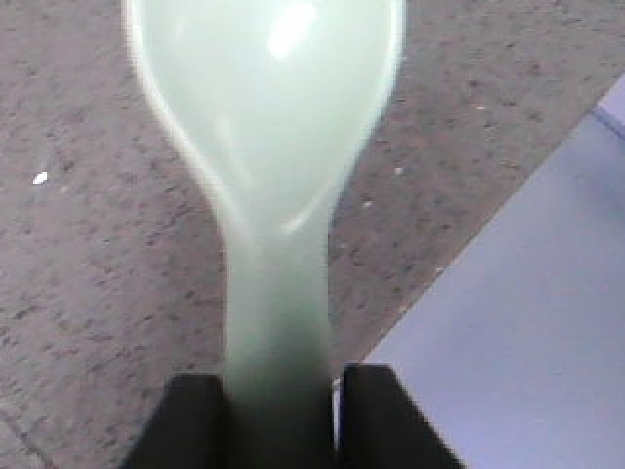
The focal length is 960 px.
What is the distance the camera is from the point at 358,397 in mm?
109

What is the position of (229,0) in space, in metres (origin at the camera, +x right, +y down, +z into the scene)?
(-0.009, -0.027, 0.108)

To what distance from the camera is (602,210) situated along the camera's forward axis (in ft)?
4.184

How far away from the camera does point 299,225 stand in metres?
0.113

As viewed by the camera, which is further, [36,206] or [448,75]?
[448,75]

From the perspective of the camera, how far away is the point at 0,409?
1.199 feet

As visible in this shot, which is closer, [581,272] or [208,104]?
[208,104]

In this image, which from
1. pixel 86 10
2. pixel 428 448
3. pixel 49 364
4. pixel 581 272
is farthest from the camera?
pixel 581 272

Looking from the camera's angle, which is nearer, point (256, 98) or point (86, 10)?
point (256, 98)

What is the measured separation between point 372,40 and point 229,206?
2.6 cm

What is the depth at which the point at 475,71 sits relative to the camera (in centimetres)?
42.3

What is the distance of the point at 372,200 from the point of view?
40.2 cm

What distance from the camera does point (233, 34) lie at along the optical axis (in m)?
0.109

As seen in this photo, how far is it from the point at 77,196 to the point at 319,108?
295mm

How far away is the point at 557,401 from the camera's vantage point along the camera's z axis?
119.8 centimetres

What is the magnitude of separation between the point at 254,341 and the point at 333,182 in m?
0.021

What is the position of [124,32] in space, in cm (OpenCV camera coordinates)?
(-8.1, -8.7, 41.0)

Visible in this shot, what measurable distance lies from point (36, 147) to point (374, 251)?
14.6cm

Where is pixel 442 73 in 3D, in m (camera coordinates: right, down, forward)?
(0.057, -0.070, 0.421)

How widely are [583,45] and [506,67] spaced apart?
0.120 ft

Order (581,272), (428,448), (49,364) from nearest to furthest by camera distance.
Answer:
(428,448)
(49,364)
(581,272)

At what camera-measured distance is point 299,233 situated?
0.372 ft

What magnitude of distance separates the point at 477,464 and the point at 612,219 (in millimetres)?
364
